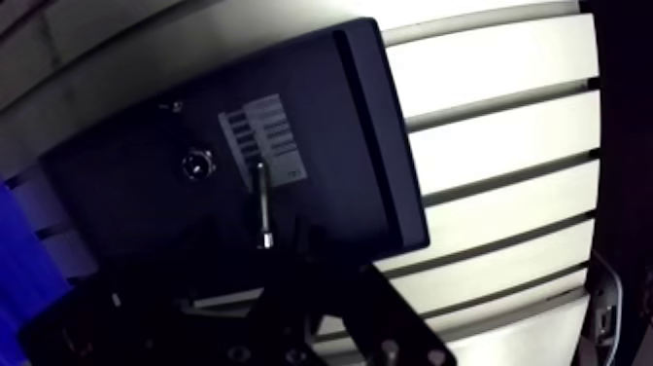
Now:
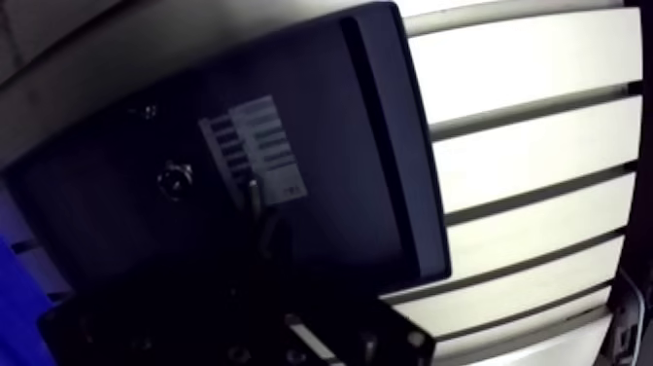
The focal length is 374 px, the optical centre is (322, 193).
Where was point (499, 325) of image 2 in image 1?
[483, 303]
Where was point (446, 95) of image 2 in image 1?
[422, 93]
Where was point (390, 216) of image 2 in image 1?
[377, 195]
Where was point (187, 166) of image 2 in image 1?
[207, 152]
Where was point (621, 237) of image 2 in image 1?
[592, 220]
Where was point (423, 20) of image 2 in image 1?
[400, 32]
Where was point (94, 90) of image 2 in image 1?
[126, 88]
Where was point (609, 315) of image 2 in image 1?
[587, 296]
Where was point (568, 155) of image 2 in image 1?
[534, 143]
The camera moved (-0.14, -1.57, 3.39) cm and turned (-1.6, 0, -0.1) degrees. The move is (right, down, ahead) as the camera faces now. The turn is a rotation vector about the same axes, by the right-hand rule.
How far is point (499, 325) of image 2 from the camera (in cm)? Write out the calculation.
Match in image 1: (483, 303)
Lens distortion: too large to triangulate
Estimated depth ~ 23.4 cm
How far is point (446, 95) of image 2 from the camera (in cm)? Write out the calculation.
Match in image 1: (422, 93)
Lens distortion: too large to triangulate
Estimated depth ~ 15.7 cm
